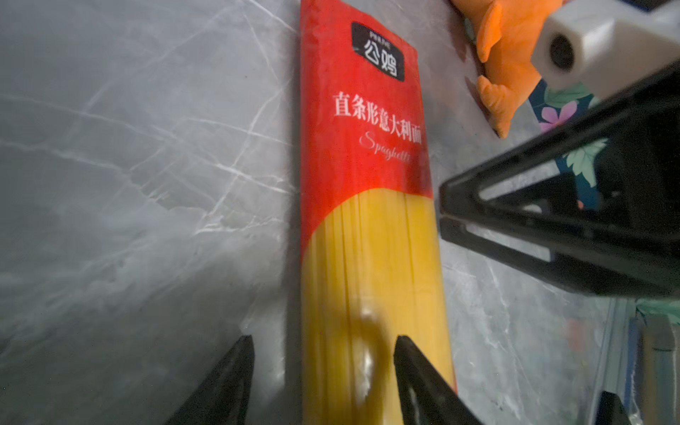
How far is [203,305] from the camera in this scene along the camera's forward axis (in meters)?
0.093

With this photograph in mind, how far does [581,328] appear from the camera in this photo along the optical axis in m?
0.261

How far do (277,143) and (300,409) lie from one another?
116 mm

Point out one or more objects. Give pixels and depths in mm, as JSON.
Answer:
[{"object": "red spaghetti pack", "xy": [367, 147], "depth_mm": 114}]

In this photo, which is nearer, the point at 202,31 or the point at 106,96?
the point at 106,96

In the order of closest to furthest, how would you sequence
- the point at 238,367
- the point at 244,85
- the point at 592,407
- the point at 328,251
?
the point at 238,367, the point at 328,251, the point at 244,85, the point at 592,407

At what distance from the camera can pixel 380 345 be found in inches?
3.83

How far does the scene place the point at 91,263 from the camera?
3.13 inches

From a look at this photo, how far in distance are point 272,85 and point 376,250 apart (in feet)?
0.319

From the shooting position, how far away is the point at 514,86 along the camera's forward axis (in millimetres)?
235

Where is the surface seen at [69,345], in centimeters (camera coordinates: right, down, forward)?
(-8.0, 3.8, 7.3)

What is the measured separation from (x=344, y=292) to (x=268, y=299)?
0.113 feet

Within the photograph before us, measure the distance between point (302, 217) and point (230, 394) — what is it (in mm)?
65

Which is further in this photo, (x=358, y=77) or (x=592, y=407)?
(x=592, y=407)

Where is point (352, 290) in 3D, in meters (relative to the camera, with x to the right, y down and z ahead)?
(0.011, 0.029, 0.096)

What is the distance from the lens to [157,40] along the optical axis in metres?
0.103

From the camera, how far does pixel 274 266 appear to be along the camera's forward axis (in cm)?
10.9

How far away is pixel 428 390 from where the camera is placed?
6.5cm
